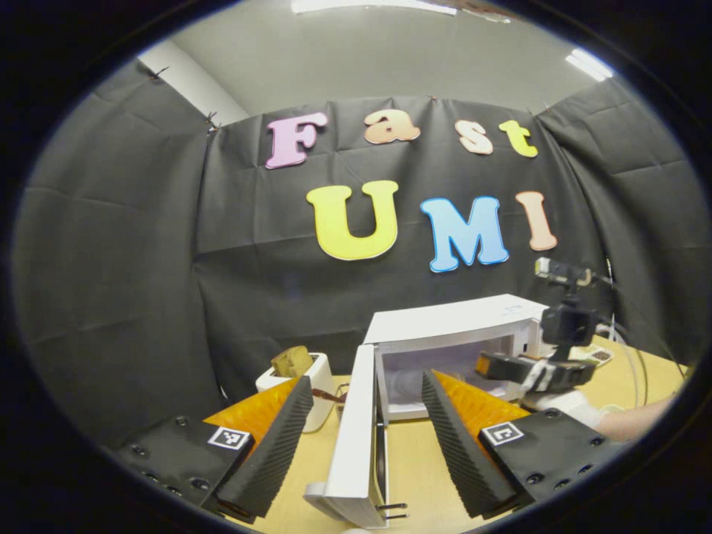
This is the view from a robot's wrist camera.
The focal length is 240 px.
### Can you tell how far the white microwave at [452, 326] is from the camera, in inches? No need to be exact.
The depth is 17 inches.

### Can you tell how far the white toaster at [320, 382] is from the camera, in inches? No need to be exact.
The depth is 20 inches.

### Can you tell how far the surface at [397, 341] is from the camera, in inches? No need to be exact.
The depth is 16 inches.

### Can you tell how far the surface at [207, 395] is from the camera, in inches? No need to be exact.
The depth is 24 inches.

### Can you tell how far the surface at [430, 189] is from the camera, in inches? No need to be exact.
The depth is 35 inches.

